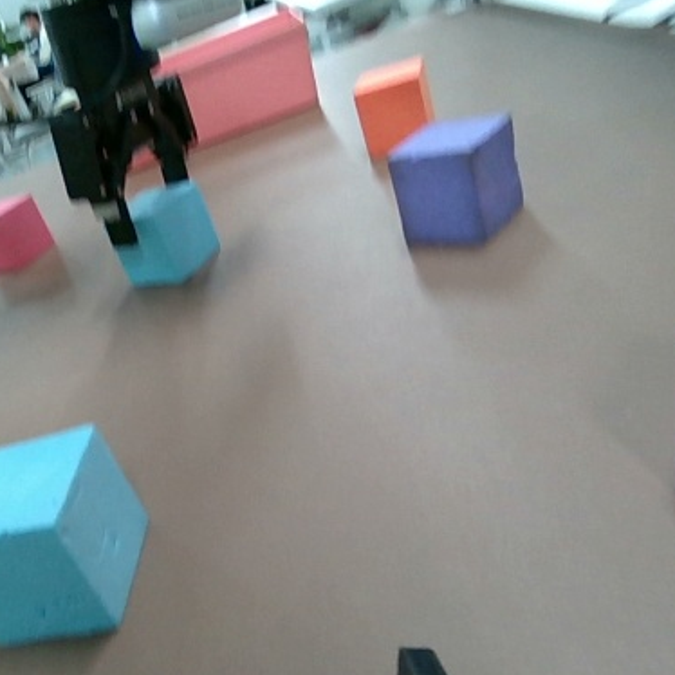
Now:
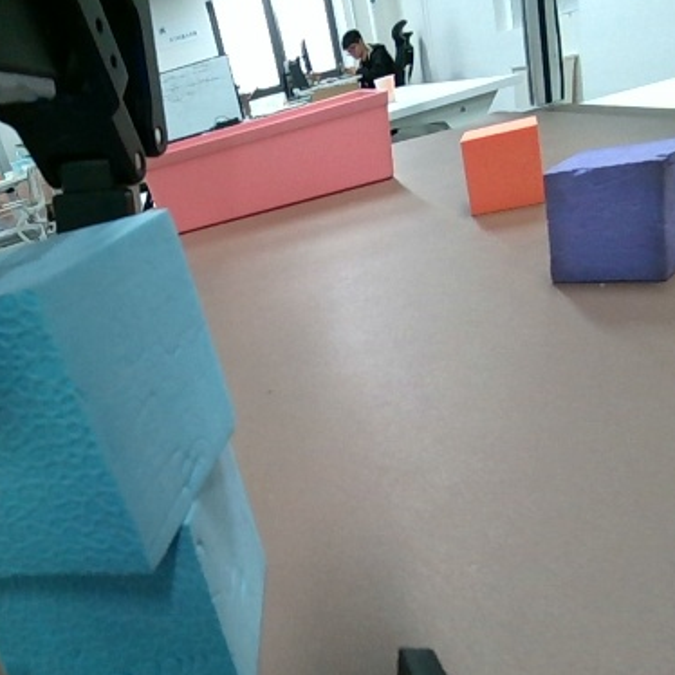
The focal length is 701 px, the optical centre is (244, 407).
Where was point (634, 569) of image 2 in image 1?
[377, 500]
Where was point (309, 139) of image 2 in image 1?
[234, 73]
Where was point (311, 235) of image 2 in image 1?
[235, 180]
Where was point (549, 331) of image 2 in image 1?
[390, 296]
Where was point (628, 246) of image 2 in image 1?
[457, 216]
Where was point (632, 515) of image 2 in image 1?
[390, 460]
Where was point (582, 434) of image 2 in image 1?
[382, 394]
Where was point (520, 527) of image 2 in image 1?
[321, 472]
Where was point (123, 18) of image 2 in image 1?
moved
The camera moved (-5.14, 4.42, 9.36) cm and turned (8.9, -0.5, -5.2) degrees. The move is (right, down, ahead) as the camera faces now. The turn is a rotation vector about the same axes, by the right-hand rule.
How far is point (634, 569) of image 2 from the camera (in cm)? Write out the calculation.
In image 1: (377, 500)
Lens distortion: small
With the camera's turn undone = (377, 500) rotated by (-8.9, 0.5, 5.2) degrees = (374, 627)
Parallax in x = 374 - 634 = -260 px
Pixels from centre = 374 - 244 = 130 px
Depth = (focal length * move right - pixels from centre * move ahead) / parallax = (701 * (-5.14) - 130 * 9.36) / (-260) = (-3603.14 - 1216.8) / (-260) = -4819.94 / (-260) = 18.5 cm
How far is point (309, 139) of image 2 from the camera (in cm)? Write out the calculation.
In image 1: (234, 73)
Lens distortion: small
With the camera's turn undone = (234, 73) rotated by (-8.9, 0.5, 5.2) degrees = (264, 199)
Parallax in y = 199 - 139 = 60 px
Pixels from centre = 199 - 407 = -208 px
Depth = (focal length * move down - pixels from centre * move ahead) / parallax = (701 * 4.42 - (-208) * 9.36) / 60 = (3098.42 - (-1946.88)) / 60 = 5045.3 / 60 = 84.1 cm
